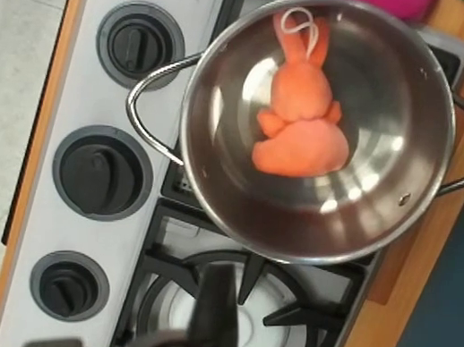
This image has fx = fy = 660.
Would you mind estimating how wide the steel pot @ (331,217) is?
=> roughly 12.3 centimeters
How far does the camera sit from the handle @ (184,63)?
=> I'd say 29.7 centimeters.
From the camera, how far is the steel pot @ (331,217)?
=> Roughly 33.7 centimeters from the viewpoint.
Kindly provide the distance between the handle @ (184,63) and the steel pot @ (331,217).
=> About 10.5 centimeters, straight-line.
